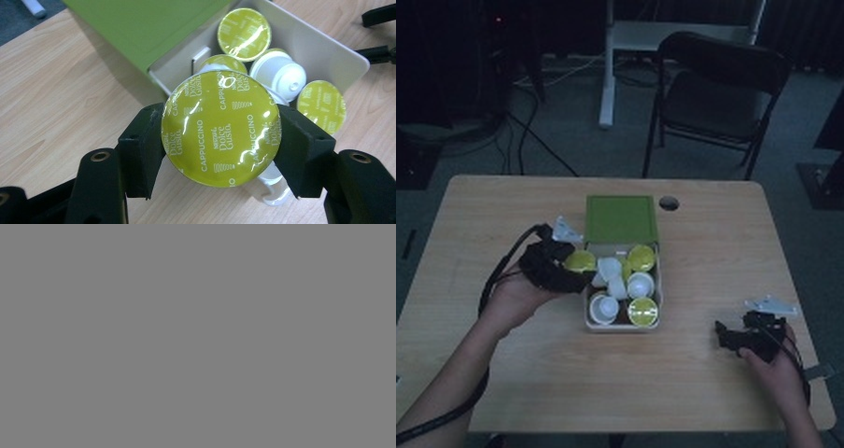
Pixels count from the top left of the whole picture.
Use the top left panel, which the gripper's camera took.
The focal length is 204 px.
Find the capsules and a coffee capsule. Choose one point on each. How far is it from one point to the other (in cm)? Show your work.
Capsules: pixel (245, 35), depth ~ 19.8 cm
Coffee capsule: pixel (221, 127), depth ~ 7.7 cm
Difference across the image ~ 9.0 cm
Depth difference = 19.8 - 7.7 = 12.1 cm
Total distance = sqrt(difference across the image**2 + depth difference**2) = sqrt(9.0**2 + 12.1**2) = 15.1 cm
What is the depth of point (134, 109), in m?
0.273
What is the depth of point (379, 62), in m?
0.271
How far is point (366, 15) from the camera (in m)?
0.312
